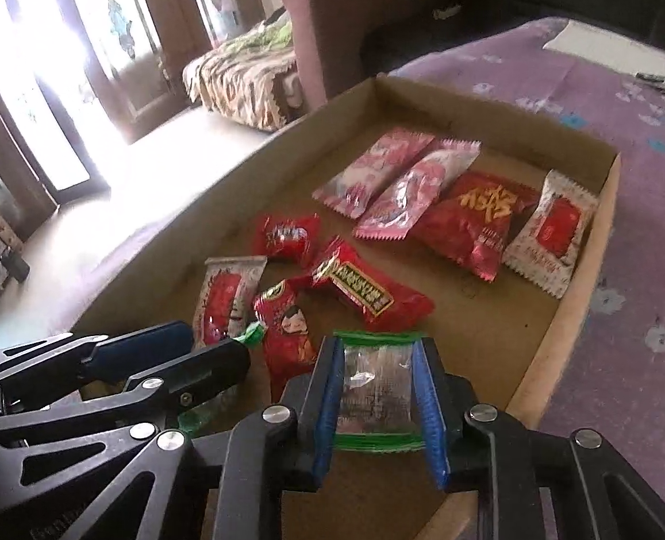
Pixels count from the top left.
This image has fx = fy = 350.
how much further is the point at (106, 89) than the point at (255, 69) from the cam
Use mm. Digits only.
456
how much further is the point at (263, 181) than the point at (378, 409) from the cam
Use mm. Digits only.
110
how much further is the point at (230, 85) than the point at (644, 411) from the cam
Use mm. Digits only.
1634
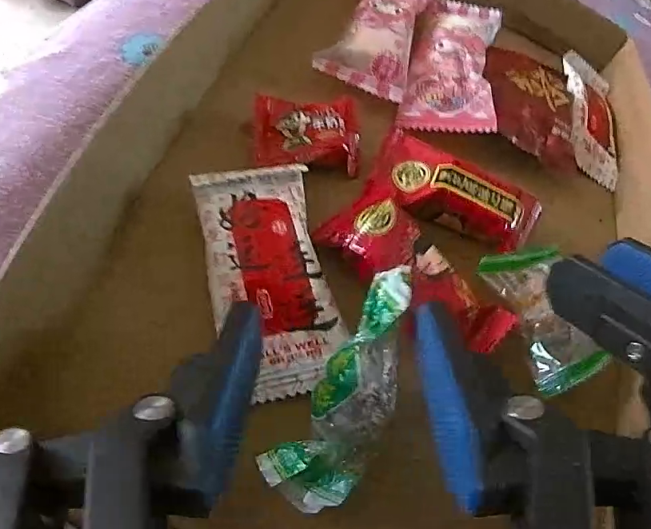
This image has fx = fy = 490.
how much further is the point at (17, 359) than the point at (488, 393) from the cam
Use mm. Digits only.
26
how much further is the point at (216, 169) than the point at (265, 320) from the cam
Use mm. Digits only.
28
